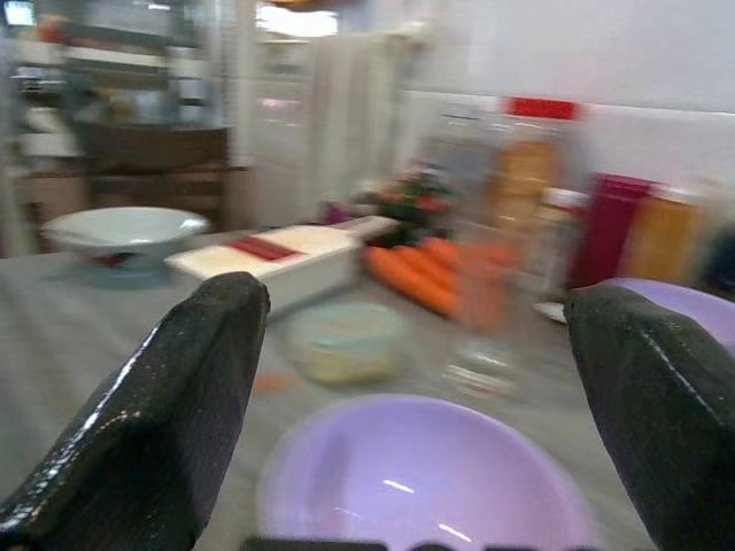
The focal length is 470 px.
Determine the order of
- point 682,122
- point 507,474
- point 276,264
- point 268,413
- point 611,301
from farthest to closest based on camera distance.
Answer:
point 682,122 → point 276,264 → point 268,413 → point 507,474 → point 611,301

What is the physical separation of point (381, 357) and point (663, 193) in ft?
1.21

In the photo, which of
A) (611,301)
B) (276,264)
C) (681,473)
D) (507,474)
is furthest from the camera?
(276,264)

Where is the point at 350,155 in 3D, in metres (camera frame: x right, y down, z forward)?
(-0.033, -0.240, 0.980)

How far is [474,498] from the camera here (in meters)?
0.25

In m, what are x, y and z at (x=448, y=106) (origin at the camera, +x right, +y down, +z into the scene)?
(0.132, -0.265, 0.756)

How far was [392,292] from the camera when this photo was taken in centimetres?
58.0

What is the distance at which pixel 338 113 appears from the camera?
97.6 cm

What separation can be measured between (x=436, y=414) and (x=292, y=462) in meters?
0.09

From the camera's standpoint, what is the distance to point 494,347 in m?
0.37

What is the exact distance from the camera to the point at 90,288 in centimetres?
51.6

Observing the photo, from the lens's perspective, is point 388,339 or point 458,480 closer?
point 458,480

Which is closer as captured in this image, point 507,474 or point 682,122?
point 507,474

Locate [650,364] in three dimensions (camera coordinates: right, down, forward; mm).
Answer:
(43, 14, 70)

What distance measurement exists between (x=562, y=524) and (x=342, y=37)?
3.086ft

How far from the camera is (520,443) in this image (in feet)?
0.82

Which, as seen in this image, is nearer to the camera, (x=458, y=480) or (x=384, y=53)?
(x=458, y=480)

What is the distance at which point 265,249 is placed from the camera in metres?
0.51

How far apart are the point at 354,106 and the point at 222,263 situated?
1.935ft

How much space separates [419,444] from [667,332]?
0.22m

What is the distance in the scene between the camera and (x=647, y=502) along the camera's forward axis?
0.07m

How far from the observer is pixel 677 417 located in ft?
0.21

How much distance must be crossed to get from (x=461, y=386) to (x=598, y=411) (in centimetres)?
32.1
